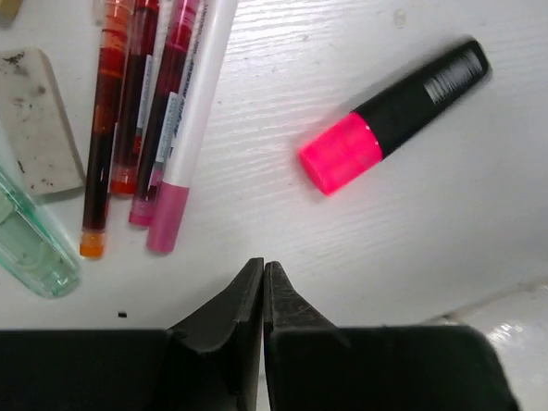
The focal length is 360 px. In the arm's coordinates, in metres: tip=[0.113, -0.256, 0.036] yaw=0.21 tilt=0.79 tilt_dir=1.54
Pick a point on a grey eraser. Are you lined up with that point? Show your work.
Grey eraser: pixel (18, 74)
Where the gripper would land, going straight down: (251, 252)
Offset right in the picture ≈ -0.090 m
Offset up in the picture ≈ 0.076 m
Picture right, in the arm's axes = (cos(yaw), sin(yaw)) = (cos(0.21), sin(0.21)) = (0.978, 0.208)
Picture up, in the arm's axes = (-sin(yaw), cos(yaw)) = (-0.208, 0.978)
Move = offset right * picture right + offset up * picture up = -0.090 * (0.978, 0.208) + 0.076 * (-0.208, 0.978) = (-0.104, 0.056) m
New position = tip + move = (0.113, -0.256) + (-0.104, 0.056) = (0.009, -0.200) m
Length of the move = sqrt((-0.104)^2 + 0.056^2) = 0.118 m
Lined up (within 0.02 m)? 0.118 >= 0.02, so no
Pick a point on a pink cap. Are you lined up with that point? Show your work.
Pink cap: pixel (347, 150)
Where the gripper would land, going straight down: (251, 252)
Offset right in the picture ≈ 0.044 m
Offset up in the picture ≈ 0.049 m
Picture right, in the arm's axes = (cos(yaw), sin(yaw)) = (cos(0.21), sin(0.21)) = (0.978, 0.208)
Picture up, in the arm's axes = (-sin(yaw), cos(yaw)) = (-0.208, 0.978)
Move = offset right * picture right + offset up * picture up = 0.044 * (0.978, 0.208) + 0.049 * (-0.208, 0.978) = (0.033, 0.057) m
New position = tip + move = (0.113, -0.256) + (0.033, 0.057) = (0.146, -0.199) m
Length of the move = sqrt(0.033^2 + 0.057^2) = 0.066 m
Lined up (within 0.02 m)? 0.066 >= 0.02, so no
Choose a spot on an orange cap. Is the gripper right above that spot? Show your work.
Orange cap: pixel (93, 241)
Where the gripper would land, going straight down: (251, 252)
Offset right in the picture ≈ -0.070 m
Offset up in the picture ≈ 0.010 m
Picture right, in the arm's axes = (cos(yaw), sin(yaw)) = (cos(0.21), sin(0.21)) = (0.978, 0.208)
Picture up, in the arm's axes = (-sin(yaw), cos(yaw)) = (-0.208, 0.978)
Move = offset right * picture right + offset up * picture up = -0.070 * (0.978, 0.208) + 0.010 * (-0.208, 0.978) = (-0.071, -0.005) m
New position = tip + move = (0.113, -0.256) + (-0.071, -0.005) = (0.042, -0.261) m
Length of the move = sqrt((-0.071)^2 + (-0.005)^2) = 0.071 m
Lined up (within 0.02 m)? 0.071 >= 0.02, so no
